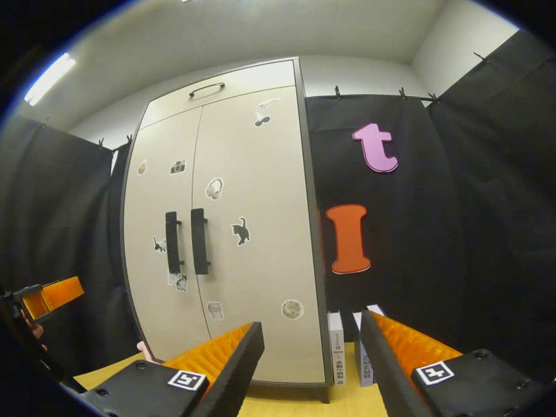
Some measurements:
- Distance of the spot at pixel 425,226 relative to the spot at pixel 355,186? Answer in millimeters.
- 385 mm or so.
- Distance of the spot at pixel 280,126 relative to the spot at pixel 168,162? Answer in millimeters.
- 301 mm or so.
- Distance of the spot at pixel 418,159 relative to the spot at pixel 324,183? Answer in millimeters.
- 499 mm or so.
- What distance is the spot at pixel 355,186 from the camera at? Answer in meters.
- 0.920 m.
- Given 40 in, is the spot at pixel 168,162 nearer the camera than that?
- yes
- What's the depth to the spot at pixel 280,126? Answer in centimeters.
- About 46.0 cm.
